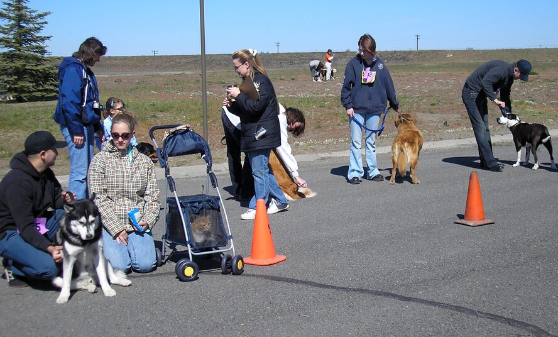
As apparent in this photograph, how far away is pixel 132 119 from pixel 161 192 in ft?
11.8

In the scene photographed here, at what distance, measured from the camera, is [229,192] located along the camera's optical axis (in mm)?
9477

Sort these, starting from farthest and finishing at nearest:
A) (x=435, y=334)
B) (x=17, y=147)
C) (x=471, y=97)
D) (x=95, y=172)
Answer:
(x=17, y=147), (x=471, y=97), (x=95, y=172), (x=435, y=334)

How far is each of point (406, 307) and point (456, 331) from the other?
527mm

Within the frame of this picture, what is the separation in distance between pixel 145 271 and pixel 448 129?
14307 mm

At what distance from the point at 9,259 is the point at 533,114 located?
19.5m

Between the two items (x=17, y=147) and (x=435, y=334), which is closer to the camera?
(x=435, y=334)

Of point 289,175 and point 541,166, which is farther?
point 541,166

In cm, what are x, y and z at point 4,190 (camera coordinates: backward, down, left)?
(-500, 19, 241)

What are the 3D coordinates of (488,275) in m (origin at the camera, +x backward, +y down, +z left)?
(-5.50, 1.03, -2.02)

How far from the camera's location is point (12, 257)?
5.04m

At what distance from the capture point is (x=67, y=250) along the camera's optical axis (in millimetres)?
4793

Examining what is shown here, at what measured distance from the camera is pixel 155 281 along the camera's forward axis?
5391 millimetres

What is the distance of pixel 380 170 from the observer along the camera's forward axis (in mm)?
11242

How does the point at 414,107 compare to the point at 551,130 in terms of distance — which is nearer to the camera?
the point at 551,130

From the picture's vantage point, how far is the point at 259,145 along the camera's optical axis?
278 inches

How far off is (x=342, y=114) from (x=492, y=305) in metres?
16.0

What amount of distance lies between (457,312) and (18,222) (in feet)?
12.5

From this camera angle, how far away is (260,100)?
682cm

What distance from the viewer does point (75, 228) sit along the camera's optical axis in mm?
4715

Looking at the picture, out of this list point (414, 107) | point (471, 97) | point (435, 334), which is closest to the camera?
point (435, 334)

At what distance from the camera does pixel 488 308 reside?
4.70 meters

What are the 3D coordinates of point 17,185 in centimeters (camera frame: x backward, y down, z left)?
(-499, 15, 229)
